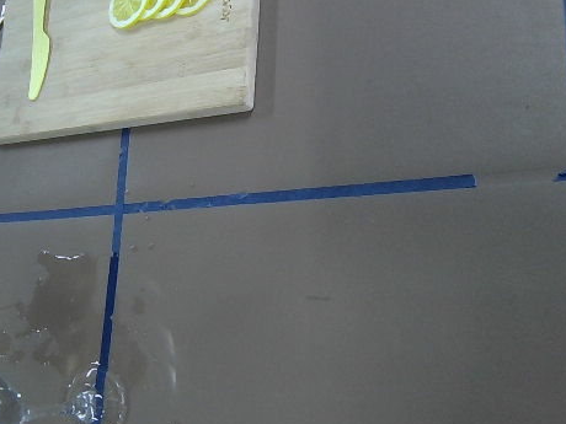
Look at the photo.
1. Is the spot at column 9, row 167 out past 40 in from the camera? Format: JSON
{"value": false}
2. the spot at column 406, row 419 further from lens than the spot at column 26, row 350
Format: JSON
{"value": false}
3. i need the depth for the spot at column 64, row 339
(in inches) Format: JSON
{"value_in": 21.1}
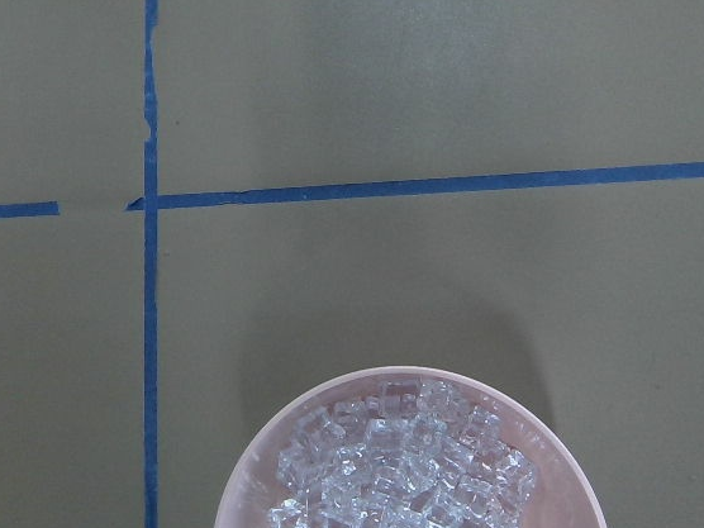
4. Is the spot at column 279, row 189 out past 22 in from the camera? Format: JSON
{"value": false}
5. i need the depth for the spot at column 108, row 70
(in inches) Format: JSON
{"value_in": 17.4}
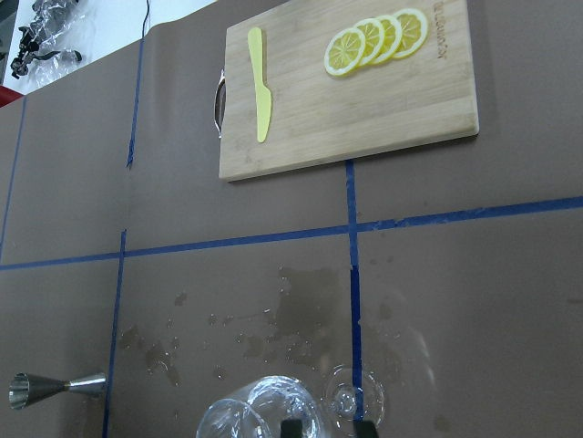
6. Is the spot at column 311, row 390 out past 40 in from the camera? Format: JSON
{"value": false}
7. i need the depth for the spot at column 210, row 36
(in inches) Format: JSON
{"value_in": 26.4}
